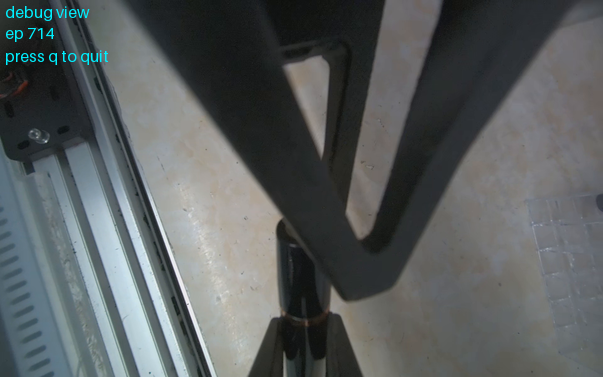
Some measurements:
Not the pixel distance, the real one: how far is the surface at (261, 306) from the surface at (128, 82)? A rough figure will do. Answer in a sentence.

The direct distance between the surface at (261, 306) and the surface at (128, 82) works out to 24 centimeters.

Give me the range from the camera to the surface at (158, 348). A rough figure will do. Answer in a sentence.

From the look of it, the surface at (158, 348) is 19 centimeters from the camera.

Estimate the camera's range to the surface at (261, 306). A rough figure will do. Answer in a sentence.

The surface at (261, 306) has a depth from the camera of 20 centimeters.

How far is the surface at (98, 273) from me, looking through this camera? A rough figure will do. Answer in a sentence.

The surface at (98, 273) appears at a camera distance of 19 centimeters.

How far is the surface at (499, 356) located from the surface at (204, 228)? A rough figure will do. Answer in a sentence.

The actual distance between the surface at (499, 356) and the surface at (204, 228) is close to 30 centimeters.

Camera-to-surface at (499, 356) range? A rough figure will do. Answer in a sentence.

The depth at the surface at (499, 356) is 20 centimeters.

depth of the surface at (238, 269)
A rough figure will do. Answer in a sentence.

The surface at (238, 269) has a depth from the camera of 20 centimeters.

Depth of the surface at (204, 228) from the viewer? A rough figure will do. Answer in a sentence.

The surface at (204, 228) has a depth from the camera of 20 centimeters.

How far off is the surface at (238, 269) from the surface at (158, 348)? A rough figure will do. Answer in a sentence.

The 3D distance between the surface at (158, 348) and the surface at (238, 269) comes to 9 centimeters.

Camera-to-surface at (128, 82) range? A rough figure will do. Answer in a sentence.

The distance from the camera to the surface at (128, 82) is 21 centimeters.

